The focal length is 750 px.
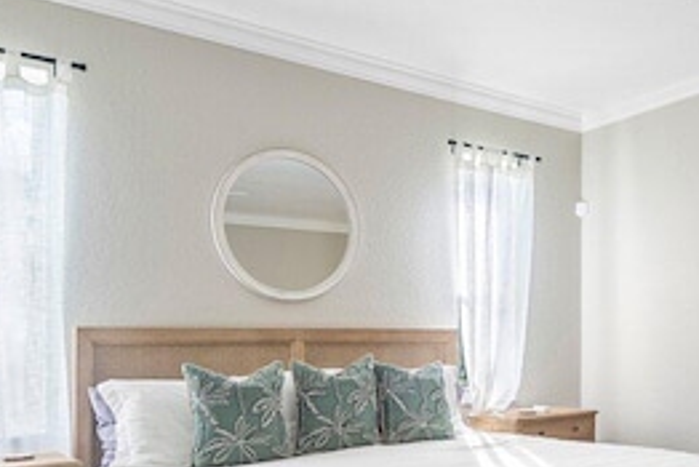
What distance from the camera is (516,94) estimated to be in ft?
16.5

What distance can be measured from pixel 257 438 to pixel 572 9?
254cm

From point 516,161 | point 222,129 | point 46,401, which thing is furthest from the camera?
point 516,161

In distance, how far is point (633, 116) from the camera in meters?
5.02

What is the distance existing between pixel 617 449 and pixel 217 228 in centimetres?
223

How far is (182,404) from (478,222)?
2275mm

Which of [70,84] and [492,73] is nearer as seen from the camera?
[70,84]

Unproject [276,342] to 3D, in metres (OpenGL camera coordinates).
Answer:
(-0.35, -0.58, -4.00)

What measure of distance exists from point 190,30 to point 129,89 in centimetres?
44

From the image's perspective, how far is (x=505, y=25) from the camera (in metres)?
4.01

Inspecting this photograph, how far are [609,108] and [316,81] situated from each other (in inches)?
83.6

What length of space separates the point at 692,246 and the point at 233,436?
119 inches

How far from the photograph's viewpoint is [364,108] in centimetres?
451

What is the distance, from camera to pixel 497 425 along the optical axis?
4276 millimetres

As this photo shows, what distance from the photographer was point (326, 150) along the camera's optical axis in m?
4.36

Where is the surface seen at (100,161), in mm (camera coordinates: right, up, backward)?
(-1078, 293, -3762)

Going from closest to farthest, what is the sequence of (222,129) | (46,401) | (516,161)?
(46,401), (222,129), (516,161)

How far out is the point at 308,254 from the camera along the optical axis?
13.8 ft

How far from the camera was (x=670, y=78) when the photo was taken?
459cm

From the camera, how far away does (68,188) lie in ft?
12.0

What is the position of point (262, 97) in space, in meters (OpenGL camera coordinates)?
(-0.40, 0.68, -4.22)

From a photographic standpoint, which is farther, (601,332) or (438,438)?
(601,332)

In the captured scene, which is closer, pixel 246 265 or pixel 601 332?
pixel 246 265
